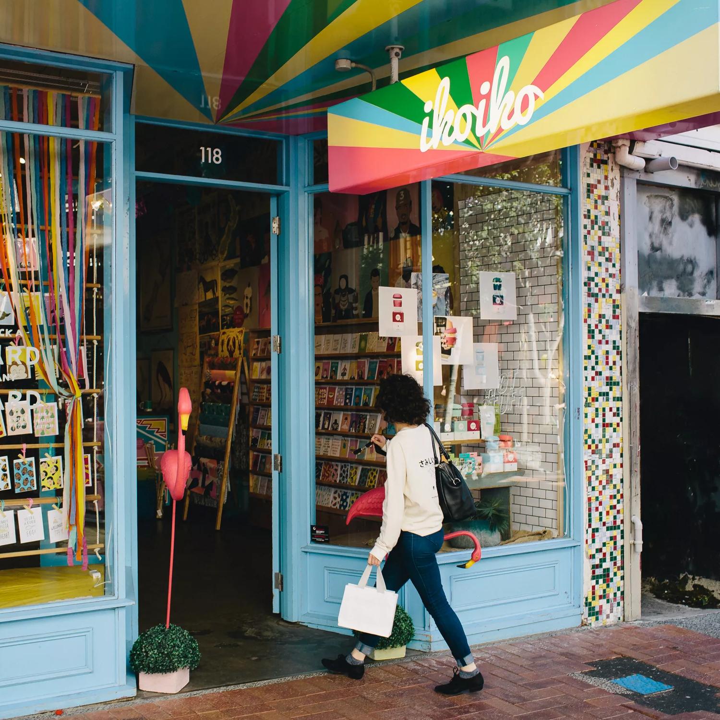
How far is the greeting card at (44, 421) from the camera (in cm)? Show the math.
Edges: (45, 402), (45, 436)
Actual size: about 19.1 cm
Size in the image = 436 - 402 = 34 px
Focal length: about 870 px
Distance = focal length * actual size / size in the image = 870 * 19.1 / 34 = 488.7 cm
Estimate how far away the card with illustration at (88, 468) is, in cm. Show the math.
Edges: (87, 454), (88, 487)
Actual size: about 18.7 cm
Size in the image = sqrt((88 - 87)^2 + (487 - 454)^2) = 33 px
Distance = focal length * actual size / size in the image = 870 * 18.7 / 33 = 493.0 cm
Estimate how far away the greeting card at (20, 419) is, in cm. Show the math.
Edges: (15, 399), (15, 435)
Actual size: about 19.7 cm
Size in the image = 435 - 399 = 36 px
Distance = focal length * actual size / size in the image = 870 * 19.7 / 36 = 476.1 cm
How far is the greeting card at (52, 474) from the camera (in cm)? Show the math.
Edges: (46, 453), (48, 490)
Actual size: about 20.7 cm
Size in the image = sqrt((48 - 46)^2 + (490 - 453)^2) = 37 px
Distance = focal length * actual size / size in the image = 870 * 20.7 / 37 = 486.7 cm
